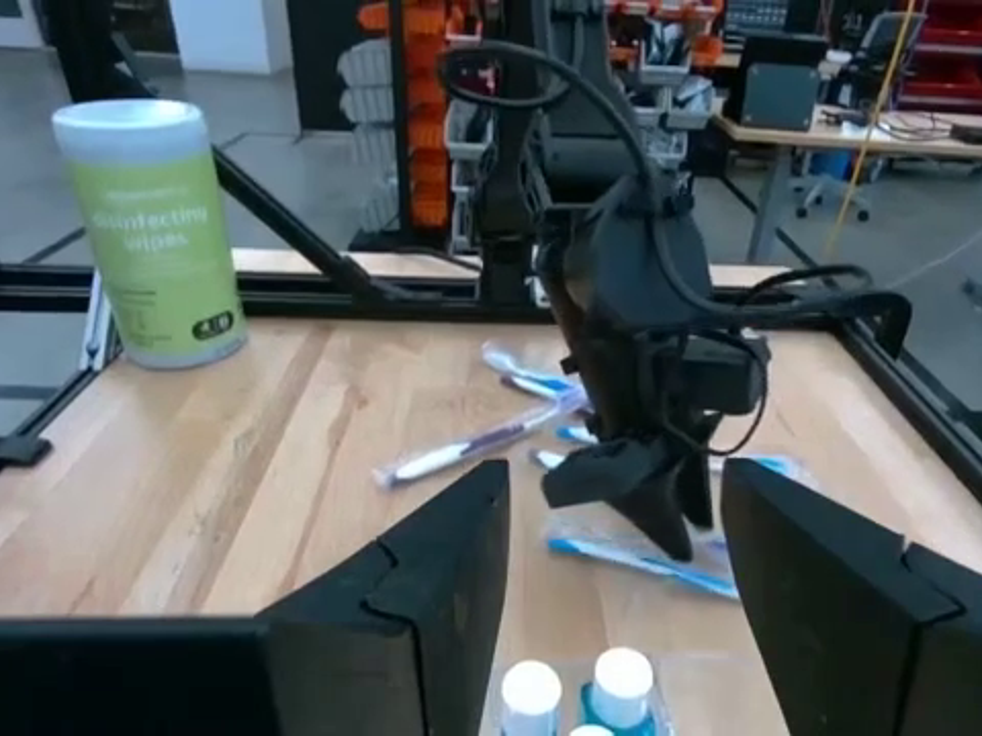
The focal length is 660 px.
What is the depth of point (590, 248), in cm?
31.7
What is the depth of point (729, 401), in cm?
37.4
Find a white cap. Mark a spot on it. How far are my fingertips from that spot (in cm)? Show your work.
Where the fingertips would meet: pixel (615, 482), depth ≈ 10.9 cm
White cap: pixel (622, 671), depth ≈ 25.5 cm
Forward = object depth - fingertip depth = 25.5 - 10.9 = 14.6 cm
Right of the fingertips ≈ 1.7 cm
Down from the fingertips ≈ 9.9 cm
Distance = √(forward² + right² + down²) = √(14.6² + 1.7² + 9.9²) = 17.7 cm
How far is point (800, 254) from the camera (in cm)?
317.6
